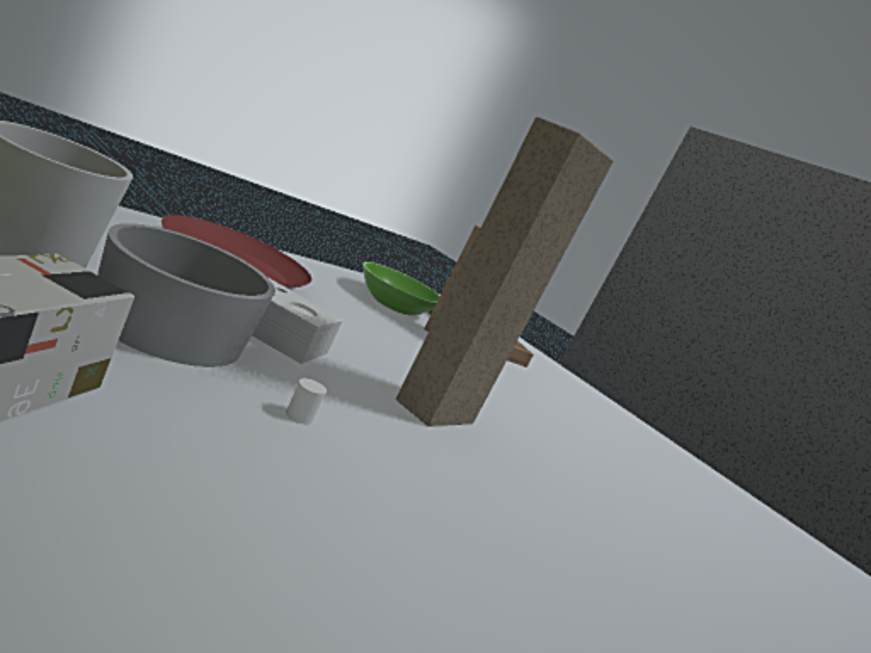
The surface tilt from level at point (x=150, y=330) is 84°.
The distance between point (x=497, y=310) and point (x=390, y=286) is 26.7 cm.
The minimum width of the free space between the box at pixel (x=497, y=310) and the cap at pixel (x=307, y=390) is 9.7 cm.
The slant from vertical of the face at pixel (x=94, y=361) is 0°.
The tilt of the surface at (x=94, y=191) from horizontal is 83°.
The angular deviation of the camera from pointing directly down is 77°.
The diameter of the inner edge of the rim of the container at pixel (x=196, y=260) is 9.1 cm.
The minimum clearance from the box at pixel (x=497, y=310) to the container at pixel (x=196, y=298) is 11.0 cm.
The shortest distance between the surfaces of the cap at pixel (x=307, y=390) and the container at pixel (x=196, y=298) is 4.8 cm.
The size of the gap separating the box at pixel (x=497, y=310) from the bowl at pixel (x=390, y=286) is 19.5 cm.
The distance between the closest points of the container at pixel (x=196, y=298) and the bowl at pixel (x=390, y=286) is 26.0 cm.
